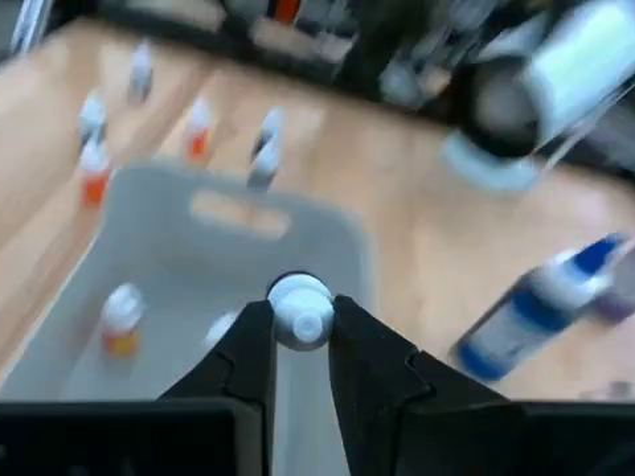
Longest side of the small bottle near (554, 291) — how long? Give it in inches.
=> 4.4 inches.
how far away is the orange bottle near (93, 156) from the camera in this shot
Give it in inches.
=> 11.4 inches.
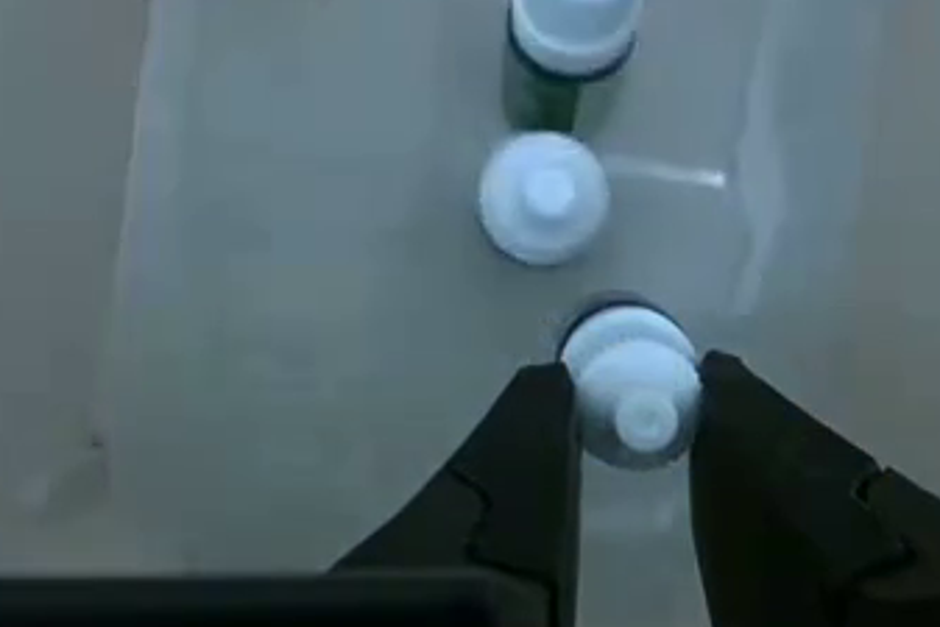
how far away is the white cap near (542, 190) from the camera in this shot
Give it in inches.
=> 4.9 inches.
